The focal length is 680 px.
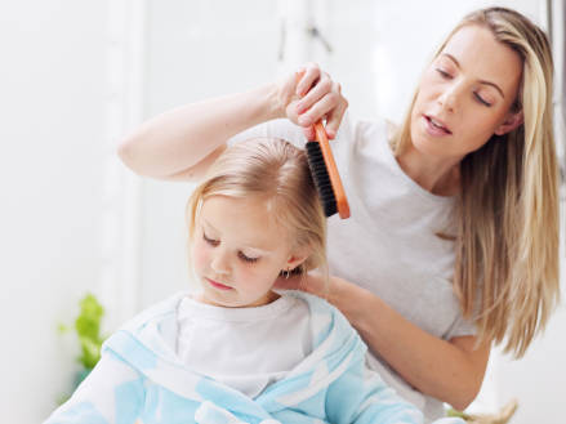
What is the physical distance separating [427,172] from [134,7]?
117cm

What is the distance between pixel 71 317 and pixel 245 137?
90 cm

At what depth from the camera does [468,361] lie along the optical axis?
111cm

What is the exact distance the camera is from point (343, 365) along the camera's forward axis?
2.77 ft

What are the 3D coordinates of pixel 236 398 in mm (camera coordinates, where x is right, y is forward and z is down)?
(-53, 772, 214)

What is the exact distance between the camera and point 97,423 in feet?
2.47

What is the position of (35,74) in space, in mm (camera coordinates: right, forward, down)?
(-552, 1502, -307)

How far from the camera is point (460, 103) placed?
102cm

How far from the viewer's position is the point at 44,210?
1.54 meters

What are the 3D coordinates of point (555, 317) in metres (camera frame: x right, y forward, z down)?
(0.59, 1.47, 0.23)

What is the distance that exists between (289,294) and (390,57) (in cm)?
121

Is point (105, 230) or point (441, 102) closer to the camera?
point (441, 102)

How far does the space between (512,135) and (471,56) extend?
0.20 m

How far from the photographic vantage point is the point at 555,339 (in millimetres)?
1462

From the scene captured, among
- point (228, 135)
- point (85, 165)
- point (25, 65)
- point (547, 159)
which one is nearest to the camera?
point (228, 135)

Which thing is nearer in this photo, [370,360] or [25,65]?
[370,360]

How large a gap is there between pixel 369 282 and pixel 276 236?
1.08ft

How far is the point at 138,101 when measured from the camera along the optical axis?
76.0 inches

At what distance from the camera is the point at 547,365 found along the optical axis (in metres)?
1.47

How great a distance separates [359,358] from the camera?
0.87 meters

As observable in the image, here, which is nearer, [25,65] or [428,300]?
[428,300]

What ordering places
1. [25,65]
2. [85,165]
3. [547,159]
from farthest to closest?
1. [85,165]
2. [25,65]
3. [547,159]

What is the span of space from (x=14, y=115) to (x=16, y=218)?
0.71 ft
